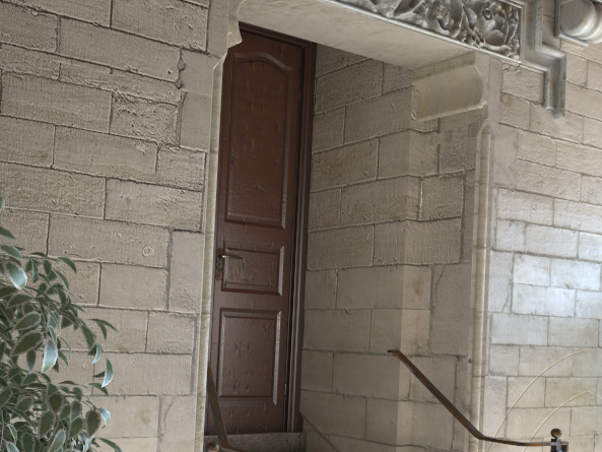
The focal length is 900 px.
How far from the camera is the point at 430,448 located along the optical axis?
389 centimetres

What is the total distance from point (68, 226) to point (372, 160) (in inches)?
74.7

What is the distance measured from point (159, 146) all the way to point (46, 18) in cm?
51

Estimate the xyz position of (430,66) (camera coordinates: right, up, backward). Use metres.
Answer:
(0.58, 0.71, -4.05)

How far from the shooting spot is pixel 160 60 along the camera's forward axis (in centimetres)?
299

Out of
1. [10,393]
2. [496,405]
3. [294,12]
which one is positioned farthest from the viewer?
[496,405]

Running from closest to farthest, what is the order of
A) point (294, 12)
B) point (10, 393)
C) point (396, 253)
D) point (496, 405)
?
point (10, 393) < point (294, 12) < point (496, 405) < point (396, 253)

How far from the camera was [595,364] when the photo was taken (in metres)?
4.17

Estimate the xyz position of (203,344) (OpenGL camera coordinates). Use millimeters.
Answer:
(-327, -399, -3007)

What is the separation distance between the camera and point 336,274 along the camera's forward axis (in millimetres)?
4455

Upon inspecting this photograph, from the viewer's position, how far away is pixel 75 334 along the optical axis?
9.03 ft

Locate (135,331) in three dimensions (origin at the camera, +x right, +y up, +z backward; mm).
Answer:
(-527, -337, -2865)

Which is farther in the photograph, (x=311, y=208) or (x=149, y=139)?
(x=311, y=208)

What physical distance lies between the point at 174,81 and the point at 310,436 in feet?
7.27

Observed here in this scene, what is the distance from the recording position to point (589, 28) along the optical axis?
13.3 ft

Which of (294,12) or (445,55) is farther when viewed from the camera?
(445,55)

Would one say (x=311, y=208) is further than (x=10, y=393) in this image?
Yes

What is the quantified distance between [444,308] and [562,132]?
3.26 feet

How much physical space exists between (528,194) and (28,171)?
2.20 meters

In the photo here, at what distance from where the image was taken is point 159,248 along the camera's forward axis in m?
2.94

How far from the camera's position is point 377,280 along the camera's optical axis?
419cm

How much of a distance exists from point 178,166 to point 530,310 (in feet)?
5.88

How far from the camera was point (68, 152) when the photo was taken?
2787mm
